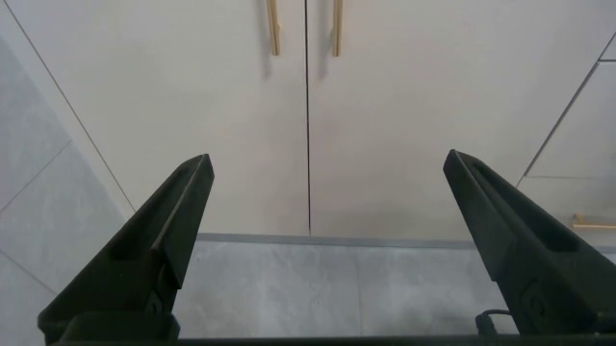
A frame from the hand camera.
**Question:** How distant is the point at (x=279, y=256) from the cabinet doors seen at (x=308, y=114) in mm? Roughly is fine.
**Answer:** It comes to 431 mm.

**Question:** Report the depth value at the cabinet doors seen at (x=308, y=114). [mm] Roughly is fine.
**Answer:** Roughly 494 mm from the viewpoint.

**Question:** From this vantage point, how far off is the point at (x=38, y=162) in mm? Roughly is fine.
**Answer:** The depth is 502 mm.

